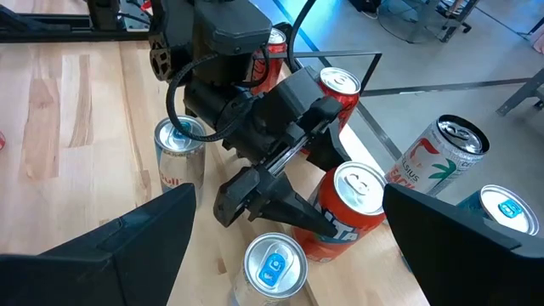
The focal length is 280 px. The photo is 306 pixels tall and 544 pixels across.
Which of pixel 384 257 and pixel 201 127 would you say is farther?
pixel 384 257

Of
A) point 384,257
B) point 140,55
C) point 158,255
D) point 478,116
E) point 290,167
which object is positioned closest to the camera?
point 158,255

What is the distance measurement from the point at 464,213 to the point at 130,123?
1.535 ft

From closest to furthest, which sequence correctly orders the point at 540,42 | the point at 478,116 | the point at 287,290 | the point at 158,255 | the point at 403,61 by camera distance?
the point at 158,255
the point at 287,290
the point at 478,116
the point at 403,61
the point at 540,42

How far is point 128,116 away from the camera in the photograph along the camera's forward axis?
0.454 meters

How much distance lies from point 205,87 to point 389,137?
1.833m

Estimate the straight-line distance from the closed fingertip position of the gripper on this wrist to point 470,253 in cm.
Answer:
5.8

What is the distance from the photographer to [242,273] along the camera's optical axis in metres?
0.223

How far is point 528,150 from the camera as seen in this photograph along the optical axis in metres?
2.102

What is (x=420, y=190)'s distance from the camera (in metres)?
0.303

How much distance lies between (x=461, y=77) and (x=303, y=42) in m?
1.602

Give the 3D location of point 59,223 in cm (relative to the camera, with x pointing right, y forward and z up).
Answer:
(-25.3, 32.9, -8.7)

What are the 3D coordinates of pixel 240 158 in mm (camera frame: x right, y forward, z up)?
(-48, 447, -13)

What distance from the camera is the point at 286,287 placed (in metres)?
0.212

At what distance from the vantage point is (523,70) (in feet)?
10.095

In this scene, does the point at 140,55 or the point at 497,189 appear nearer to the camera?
the point at 497,189

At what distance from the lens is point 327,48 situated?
2.512 m

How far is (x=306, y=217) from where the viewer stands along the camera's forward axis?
241mm

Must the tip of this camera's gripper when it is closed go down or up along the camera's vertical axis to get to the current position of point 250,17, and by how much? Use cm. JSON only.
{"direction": "up", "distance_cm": 12.8}

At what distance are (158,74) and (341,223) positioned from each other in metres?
0.250

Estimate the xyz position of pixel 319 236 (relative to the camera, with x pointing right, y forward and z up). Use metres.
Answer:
(0.048, 0.268, -0.084)

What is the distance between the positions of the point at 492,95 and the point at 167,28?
3196 millimetres

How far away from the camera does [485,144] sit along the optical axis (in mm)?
266

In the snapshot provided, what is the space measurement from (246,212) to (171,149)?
15.9 centimetres

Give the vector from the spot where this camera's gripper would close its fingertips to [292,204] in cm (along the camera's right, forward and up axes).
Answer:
(0.9, 12.8, -2.8)

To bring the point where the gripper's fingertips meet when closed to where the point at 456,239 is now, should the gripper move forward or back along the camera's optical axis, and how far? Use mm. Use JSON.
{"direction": "back", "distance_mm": 38}

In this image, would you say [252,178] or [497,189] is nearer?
[252,178]
